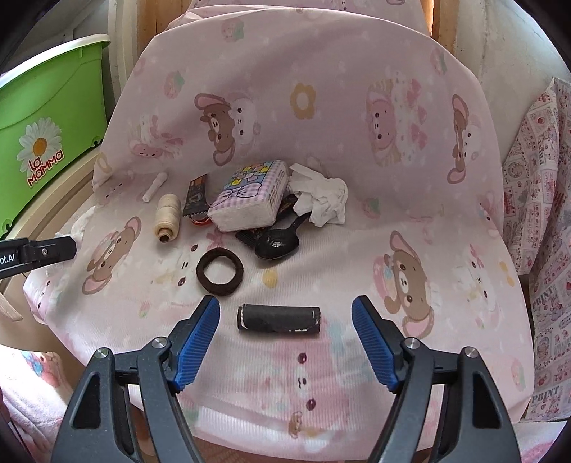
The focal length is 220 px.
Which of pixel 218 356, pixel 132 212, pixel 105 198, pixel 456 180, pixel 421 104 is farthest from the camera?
pixel 105 198

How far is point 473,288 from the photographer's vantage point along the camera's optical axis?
0.473ft

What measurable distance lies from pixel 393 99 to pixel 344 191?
0.103m

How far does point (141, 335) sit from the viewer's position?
11.4 centimetres

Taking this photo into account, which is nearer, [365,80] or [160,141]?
[365,80]

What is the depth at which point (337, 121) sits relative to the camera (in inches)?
7.31

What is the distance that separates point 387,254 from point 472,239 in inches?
5.18

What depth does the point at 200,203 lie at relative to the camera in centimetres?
17.8

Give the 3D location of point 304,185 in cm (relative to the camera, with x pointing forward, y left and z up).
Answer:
(20.1, -1.8, 4.2)

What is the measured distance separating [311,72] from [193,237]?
0.180 metres

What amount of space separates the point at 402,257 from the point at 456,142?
137 millimetres

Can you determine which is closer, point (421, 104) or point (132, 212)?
point (421, 104)

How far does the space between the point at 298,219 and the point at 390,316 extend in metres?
0.107

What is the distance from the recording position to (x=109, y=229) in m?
0.185

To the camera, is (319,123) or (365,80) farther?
(319,123)

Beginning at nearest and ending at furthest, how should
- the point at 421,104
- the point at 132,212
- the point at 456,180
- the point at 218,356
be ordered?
the point at 218,356
the point at 421,104
the point at 456,180
the point at 132,212

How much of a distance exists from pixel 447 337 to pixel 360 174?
172 mm

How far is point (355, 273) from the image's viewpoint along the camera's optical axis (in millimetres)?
159

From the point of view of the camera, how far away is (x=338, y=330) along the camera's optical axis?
12.7 cm

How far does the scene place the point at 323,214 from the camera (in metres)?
0.185

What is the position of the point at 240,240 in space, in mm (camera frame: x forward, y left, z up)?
(180, 37, -7)

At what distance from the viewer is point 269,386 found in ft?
0.331

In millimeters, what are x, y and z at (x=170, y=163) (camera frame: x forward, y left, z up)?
(249, 149, 89)
